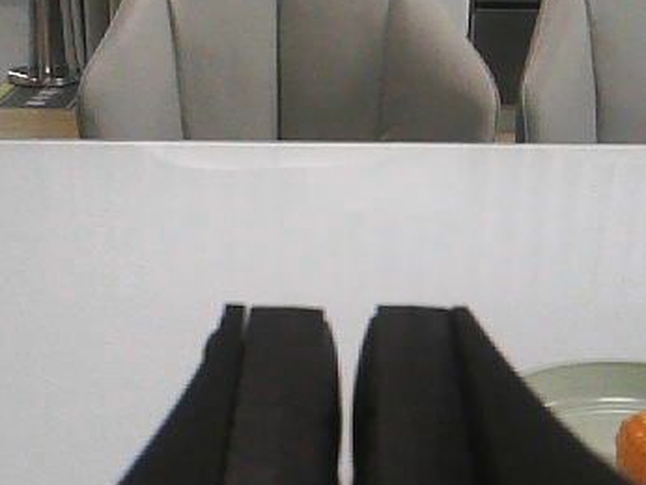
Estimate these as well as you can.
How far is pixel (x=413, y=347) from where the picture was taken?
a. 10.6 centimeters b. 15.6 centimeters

a.

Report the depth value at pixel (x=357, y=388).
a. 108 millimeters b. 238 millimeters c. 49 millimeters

a.

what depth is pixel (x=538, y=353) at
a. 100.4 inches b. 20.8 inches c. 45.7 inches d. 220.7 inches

b.

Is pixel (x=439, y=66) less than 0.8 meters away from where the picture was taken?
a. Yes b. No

b.

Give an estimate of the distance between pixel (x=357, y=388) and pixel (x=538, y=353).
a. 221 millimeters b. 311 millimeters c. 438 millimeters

c.

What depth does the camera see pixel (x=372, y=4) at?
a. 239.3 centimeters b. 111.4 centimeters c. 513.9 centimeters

b.

